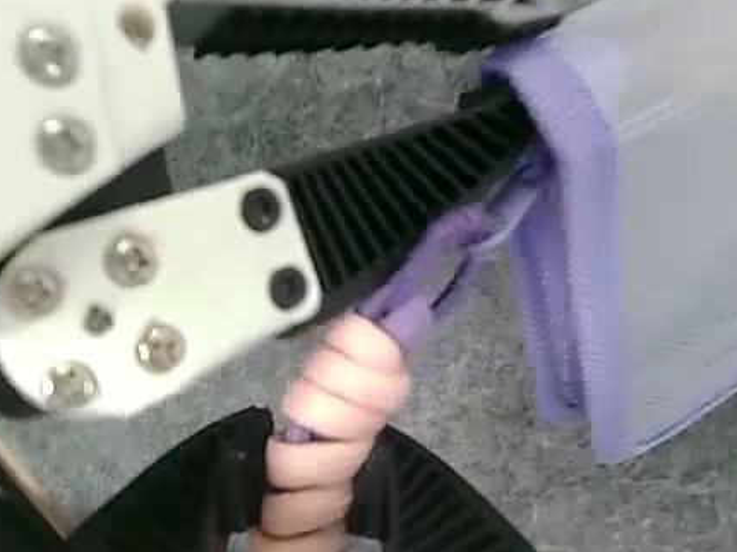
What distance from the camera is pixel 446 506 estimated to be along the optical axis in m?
0.105

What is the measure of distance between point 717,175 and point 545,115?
1.56 inches

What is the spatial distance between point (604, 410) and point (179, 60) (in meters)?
0.153

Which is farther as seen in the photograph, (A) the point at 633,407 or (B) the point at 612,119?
(A) the point at 633,407

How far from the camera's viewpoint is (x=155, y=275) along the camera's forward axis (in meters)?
0.088

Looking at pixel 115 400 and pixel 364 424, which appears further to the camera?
pixel 364 424

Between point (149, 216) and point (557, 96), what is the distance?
0.224 ft

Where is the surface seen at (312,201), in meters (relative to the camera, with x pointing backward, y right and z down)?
(-0.108, -0.008, -0.010)

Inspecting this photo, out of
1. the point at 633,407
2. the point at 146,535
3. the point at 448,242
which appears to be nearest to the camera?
the point at 146,535

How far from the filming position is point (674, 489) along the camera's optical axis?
25.9cm

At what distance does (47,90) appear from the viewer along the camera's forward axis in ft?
0.240

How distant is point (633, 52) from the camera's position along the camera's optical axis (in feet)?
0.418

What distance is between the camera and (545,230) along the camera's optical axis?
0.152 metres

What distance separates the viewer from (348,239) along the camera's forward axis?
11.1 cm

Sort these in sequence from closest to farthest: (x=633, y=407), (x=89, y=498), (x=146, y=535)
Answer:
1. (x=146, y=535)
2. (x=633, y=407)
3. (x=89, y=498)

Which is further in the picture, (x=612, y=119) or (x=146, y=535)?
(x=612, y=119)

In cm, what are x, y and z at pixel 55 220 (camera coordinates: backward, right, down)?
(-8.3, -3.3, -0.6)

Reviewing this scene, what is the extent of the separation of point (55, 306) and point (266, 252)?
2.6cm

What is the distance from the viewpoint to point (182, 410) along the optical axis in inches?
9.79

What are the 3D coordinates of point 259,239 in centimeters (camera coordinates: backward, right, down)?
(-9.7, -1.4, -0.5)

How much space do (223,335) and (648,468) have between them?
0.680 ft

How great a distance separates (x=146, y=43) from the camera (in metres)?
0.082
